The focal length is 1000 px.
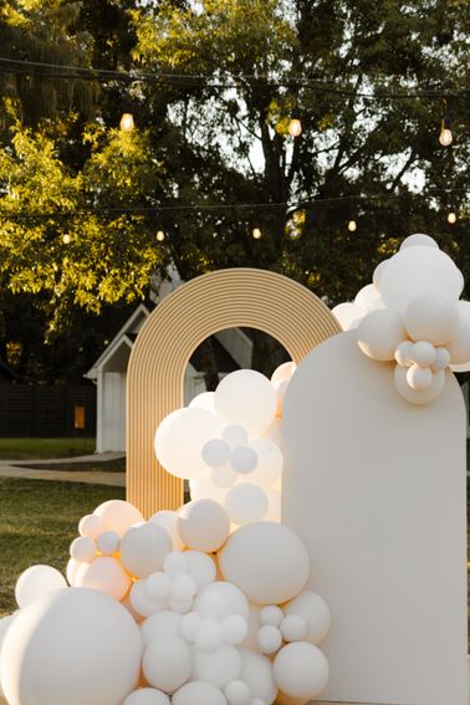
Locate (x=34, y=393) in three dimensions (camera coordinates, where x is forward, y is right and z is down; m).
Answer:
(33.35, -6.67, 1.36)

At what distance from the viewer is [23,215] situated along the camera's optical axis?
14.8m

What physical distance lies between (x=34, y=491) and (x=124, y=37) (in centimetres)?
767

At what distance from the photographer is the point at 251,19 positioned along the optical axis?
45.8 feet

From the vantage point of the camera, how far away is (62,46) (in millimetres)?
9996

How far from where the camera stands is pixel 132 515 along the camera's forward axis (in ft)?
19.2

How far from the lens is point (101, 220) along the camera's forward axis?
1499 centimetres

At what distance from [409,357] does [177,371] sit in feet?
5.77

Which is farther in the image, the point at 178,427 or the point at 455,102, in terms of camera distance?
the point at 455,102

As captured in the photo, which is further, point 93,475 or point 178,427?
point 93,475

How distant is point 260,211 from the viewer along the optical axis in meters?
15.6

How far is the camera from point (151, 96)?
50.3 ft

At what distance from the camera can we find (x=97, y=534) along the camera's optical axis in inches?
222

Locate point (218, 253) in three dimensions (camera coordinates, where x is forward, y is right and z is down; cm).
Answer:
(1494, -25, -148)

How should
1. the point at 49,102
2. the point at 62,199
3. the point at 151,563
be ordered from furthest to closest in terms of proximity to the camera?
the point at 62,199 → the point at 49,102 → the point at 151,563

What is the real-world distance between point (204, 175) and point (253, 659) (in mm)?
11591

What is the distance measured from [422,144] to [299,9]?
2.95 meters

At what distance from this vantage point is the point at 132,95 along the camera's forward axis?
15684 mm

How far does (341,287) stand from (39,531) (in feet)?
18.7

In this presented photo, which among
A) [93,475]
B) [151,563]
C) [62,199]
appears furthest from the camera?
[93,475]

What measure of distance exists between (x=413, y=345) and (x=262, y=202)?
10.9 meters

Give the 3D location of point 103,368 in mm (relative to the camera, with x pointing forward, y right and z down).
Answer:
(25571, -3345, 413)
